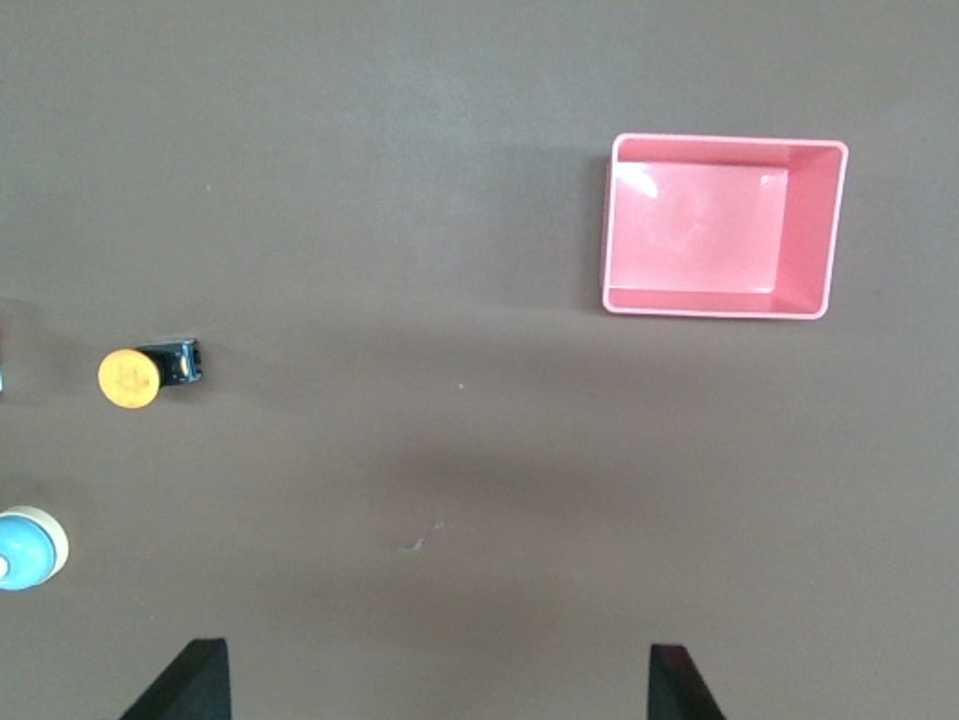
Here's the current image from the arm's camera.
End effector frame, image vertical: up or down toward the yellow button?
Up
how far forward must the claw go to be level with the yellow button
~30.6 centimeters
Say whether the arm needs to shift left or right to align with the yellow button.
Left
